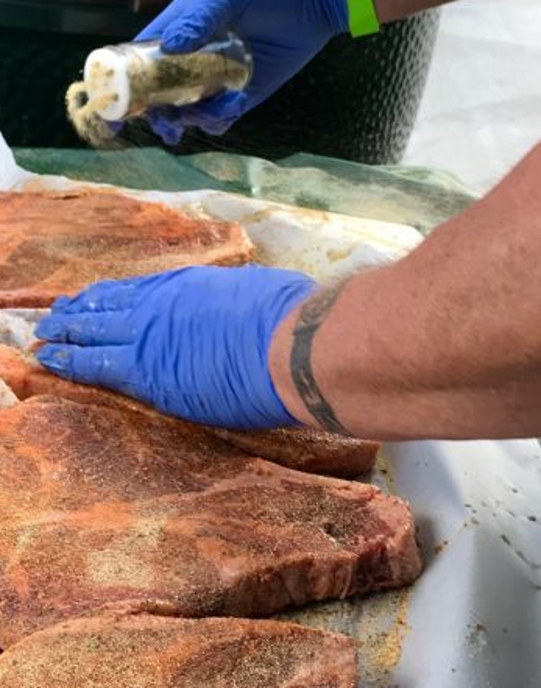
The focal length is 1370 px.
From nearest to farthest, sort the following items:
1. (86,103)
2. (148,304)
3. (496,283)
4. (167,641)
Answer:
(496,283) < (167,641) < (148,304) < (86,103)

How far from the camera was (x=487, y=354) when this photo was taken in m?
1.05

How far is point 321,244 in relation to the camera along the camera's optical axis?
1969 millimetres

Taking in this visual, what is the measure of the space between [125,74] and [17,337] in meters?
0.38

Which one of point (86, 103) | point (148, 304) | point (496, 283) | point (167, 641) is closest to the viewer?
point (496, 283)

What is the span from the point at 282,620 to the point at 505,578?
23cm

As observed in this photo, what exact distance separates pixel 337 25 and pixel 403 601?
982 millimetres

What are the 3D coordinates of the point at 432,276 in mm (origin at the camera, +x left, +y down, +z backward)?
(-129, -54, -1092)

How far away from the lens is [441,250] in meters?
1.09

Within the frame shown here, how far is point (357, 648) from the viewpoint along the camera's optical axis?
1365 mm

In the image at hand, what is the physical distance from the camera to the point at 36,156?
2.23 meters

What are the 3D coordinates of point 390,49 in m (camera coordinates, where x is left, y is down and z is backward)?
(-0.22, -0.55, -2.54)

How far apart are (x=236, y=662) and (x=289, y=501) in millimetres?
239

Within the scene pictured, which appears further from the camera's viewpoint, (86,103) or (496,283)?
(86,103)

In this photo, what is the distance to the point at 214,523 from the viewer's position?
1.45 metres

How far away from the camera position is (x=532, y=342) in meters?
1.01

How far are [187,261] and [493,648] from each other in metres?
0.76

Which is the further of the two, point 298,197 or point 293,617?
point 298,197

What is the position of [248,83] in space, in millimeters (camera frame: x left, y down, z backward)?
(33, -396, -2065)

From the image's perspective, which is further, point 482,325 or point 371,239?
point 371,239

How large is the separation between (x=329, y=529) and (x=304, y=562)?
0.17ft

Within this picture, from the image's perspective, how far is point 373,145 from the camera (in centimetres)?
270

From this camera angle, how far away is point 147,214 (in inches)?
78.8
